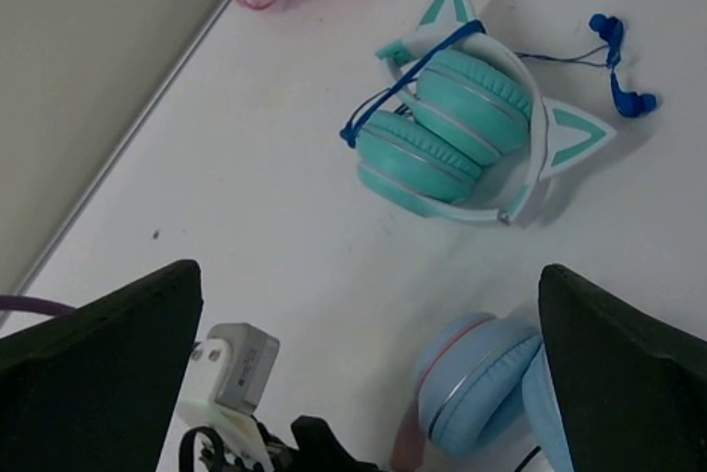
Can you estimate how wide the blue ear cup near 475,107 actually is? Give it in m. 0.052 m
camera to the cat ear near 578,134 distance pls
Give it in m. 0.353 m
